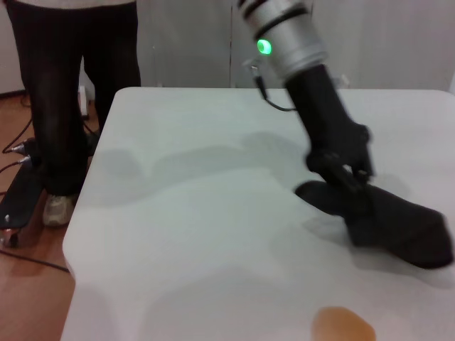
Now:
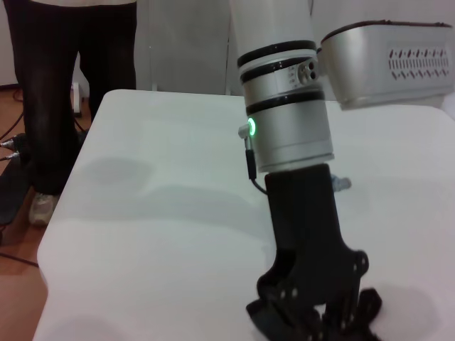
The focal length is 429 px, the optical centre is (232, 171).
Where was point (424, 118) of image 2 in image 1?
[430, 100]
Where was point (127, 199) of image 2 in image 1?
[144, 190]
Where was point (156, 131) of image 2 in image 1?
[167, 124]
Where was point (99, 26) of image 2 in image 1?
[103, 27]
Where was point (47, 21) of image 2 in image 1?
[52, 25]
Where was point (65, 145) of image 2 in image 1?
[75, 147]
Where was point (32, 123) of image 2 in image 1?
[41, 126]
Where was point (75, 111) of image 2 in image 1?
[83, 114]
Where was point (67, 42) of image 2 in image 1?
[72, 45]
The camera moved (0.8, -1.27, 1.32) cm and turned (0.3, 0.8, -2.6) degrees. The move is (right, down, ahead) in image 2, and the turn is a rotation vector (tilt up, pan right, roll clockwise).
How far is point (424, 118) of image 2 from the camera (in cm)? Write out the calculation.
Same point in image 1: (430, 100)
Lens distortion: small
Corrected for the turn = (430, 100) rotated by (-0.3, -0.8, 2.6) degrees = (426, 112)
Parallax in y = 112 - 118 = -6 px, too small to triangulate
Estimated depth ≈ 71.0 cm
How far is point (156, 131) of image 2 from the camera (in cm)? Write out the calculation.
Same point in image 1: (167, 124)
Lens distortion: small
Corrected for the turn = (167, 124) rotated by (-0.3, -0.8, 2.6) degrees = (163, 123)
Parallax in y = 123 - 131 = -8 px, too small to triangulate
Estimated depth ≈ 60.2 cm
